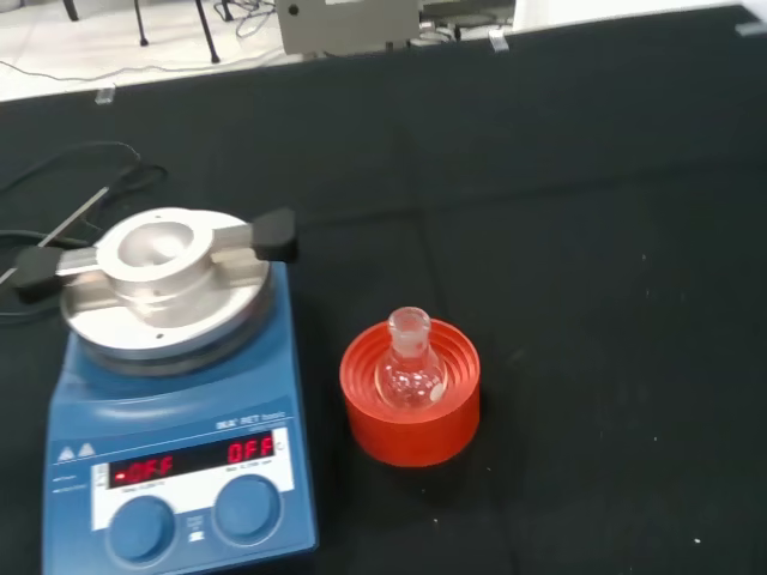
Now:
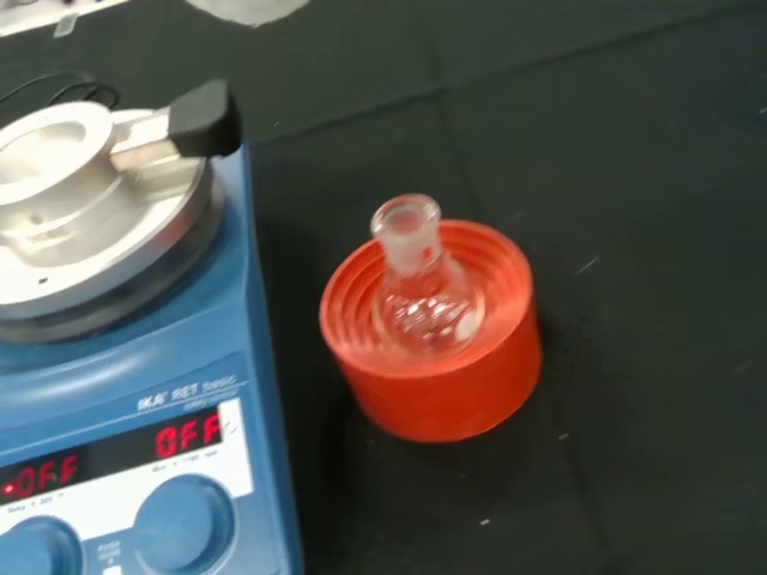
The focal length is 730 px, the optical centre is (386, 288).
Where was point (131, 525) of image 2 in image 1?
[210, 505]
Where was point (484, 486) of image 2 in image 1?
[437, 499]
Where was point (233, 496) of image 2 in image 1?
[280, 491]
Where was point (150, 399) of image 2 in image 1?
[225, 422]
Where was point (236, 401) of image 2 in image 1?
[284, 429]
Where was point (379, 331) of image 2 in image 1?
[377, 389]
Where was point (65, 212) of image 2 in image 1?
[174, 289]
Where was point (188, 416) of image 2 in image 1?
[251, 436]
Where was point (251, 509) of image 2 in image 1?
[291, 500]
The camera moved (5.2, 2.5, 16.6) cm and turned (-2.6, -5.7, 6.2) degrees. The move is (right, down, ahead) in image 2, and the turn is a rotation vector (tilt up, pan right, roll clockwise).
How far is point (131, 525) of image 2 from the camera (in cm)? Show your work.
Same point in image 1: (210, 505)
Lens distortion: small
With the camera's turn undone = (210, 505) rotated by (2.6, 5.7, -6.2) degrees = (309, 479)
Disparity in x = 309 - 131 = 178 px
Pixels from centre = 309 - 386 = -77 px
Depth = (focal length * move right - pixels from centre * move ahead) / disparity = (730 * 5.2 - (-77) * 16.6) / 178 = (3796 - (-1278.2)) / 178 = 5074.2 / 178 = 28.5 cm
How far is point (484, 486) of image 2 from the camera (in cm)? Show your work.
Same point in image 1: (437, 499)
Lens distortion: small
With the camera's turn undone = (437, 499) rotated by (2.6, 5.7, -6.2) degrees = (530, 456)
Disparity in x = 530 - 484 = 46 px
Pixels from centre = 530 - 386 = 144 px
Depth = (focal length * move right - pixels from centre * move ahead) / disparity = (730 * 5.2 - 144 * 16.6) / 46 = (3796 - 2390.4) / 46 = 1405.6 / 46 = 30.6 cm
